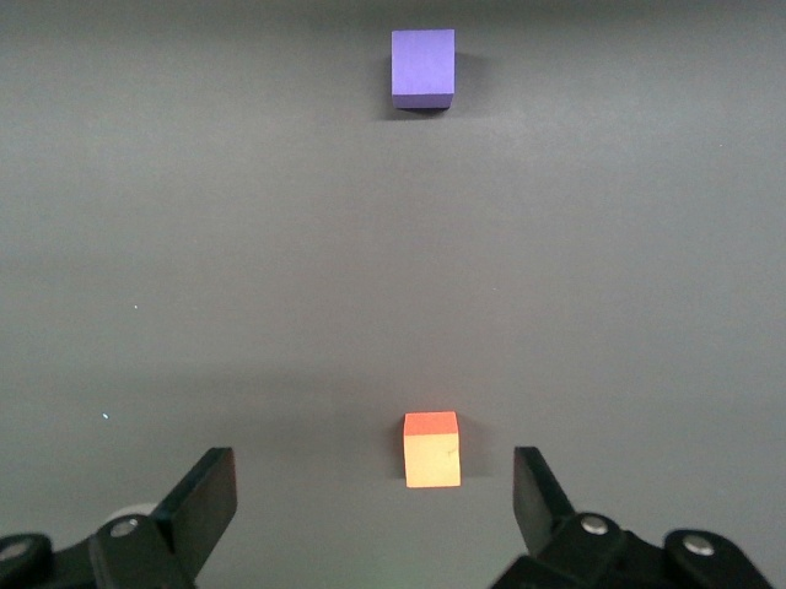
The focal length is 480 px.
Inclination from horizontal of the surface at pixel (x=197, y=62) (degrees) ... 0
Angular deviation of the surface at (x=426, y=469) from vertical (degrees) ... 89
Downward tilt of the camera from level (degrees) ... 81
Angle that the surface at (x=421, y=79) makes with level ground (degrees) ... 2
